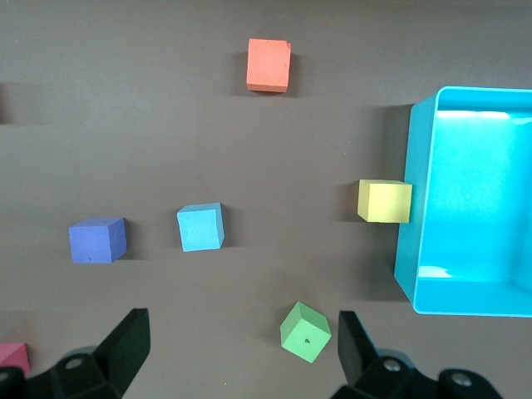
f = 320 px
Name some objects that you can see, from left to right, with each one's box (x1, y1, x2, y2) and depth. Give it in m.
1. purple blue cube: [69, 218, 126, 264]; 0.493 m
2. light blue cube: [177, 203, 224, 252]; 0.489 m
3. orange cube: [247, 38, 291, 92]; 0.444 m
4. green cube: [280, 302, 332, 363]; 0.515 m
5. yellow cube: [357, 180, 412, 223]; 0.477 m
6. blue plastic bin: [395, 86, 532, 317]; 0.551 m

